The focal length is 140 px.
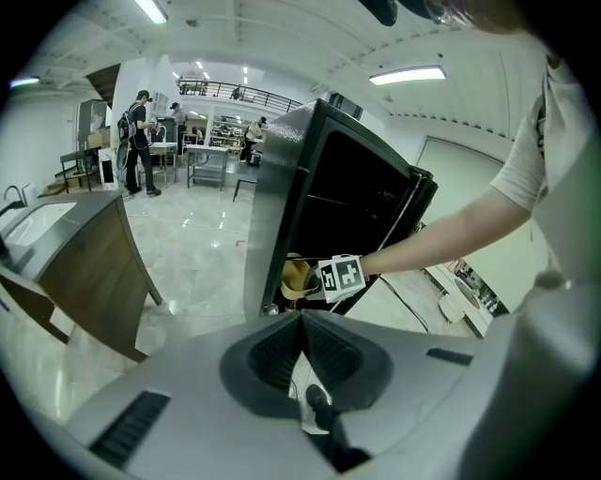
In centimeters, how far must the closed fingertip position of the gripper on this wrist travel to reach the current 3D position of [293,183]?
18.5

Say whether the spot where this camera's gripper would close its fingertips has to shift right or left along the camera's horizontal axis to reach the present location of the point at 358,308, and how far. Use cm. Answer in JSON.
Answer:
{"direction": "right", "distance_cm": 54.1}

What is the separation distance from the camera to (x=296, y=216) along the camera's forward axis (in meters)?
0.26

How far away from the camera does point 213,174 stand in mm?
2356

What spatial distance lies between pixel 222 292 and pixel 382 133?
4.43 metres

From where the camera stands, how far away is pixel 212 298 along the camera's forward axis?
87.5 cm

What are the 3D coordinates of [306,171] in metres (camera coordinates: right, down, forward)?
(0.010, -0.109, 0.211)

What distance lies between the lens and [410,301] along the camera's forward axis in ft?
5.08

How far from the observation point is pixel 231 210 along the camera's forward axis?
1914 mm

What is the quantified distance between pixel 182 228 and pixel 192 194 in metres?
1.02

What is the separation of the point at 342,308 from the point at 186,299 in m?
1.02

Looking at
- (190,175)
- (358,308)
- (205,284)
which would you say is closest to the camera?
(205,284)

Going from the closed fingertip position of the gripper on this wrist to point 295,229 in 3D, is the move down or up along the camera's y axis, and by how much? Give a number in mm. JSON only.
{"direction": "up", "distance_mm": 74}

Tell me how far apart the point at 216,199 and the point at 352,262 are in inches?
95.03

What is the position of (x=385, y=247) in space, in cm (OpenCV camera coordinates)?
(29.9, 2.5, 45.6)

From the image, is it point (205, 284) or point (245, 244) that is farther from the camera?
point (245, 244)

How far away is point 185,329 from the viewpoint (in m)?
0.65

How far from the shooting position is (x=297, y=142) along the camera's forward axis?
206mm

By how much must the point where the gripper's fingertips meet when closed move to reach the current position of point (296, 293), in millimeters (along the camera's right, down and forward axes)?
(-20, 101, 279)

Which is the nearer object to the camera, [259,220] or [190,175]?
[259,220]

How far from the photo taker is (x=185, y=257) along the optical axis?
1055 mm

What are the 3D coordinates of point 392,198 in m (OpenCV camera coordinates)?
(0.284, -0.128, 0.382)

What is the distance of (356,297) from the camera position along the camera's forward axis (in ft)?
1.90

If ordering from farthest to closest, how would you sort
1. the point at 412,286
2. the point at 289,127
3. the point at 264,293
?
the point at 412,286 → the point at 264,293 → the point at 289,127

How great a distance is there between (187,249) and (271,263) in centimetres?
127.8

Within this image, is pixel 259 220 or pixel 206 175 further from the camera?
pixel 206 175

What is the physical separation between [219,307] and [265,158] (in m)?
0.95
